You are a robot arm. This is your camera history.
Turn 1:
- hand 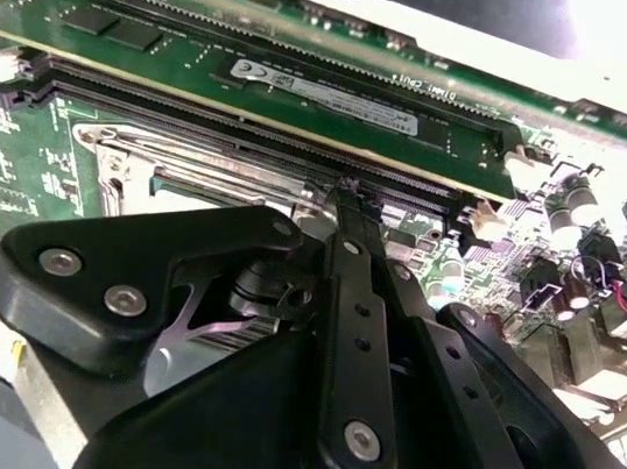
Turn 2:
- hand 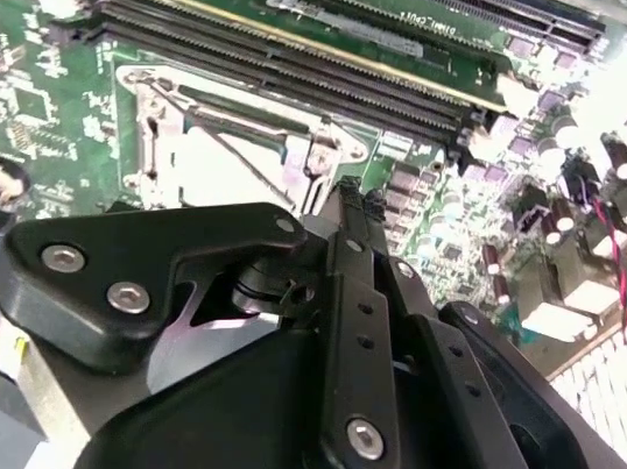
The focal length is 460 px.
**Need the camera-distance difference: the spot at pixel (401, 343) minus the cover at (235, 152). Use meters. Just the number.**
-0.087

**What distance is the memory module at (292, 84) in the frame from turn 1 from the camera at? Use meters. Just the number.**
0.115

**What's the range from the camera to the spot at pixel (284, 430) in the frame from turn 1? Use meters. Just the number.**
0.067

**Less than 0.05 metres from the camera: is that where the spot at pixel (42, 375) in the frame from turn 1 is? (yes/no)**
No

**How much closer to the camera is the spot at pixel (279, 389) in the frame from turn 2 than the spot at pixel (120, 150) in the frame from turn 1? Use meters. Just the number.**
0.083

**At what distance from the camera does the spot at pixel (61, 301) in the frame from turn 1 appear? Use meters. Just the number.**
0.066

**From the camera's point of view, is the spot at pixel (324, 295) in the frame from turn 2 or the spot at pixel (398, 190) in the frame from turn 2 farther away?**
spot at pixel (398, 190) in the frame from turn 2

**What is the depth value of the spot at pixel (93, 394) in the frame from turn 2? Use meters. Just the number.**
0.067

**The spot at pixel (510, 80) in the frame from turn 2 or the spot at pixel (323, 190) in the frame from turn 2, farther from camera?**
spot at pixel (323, 190) in the frame from turn 2

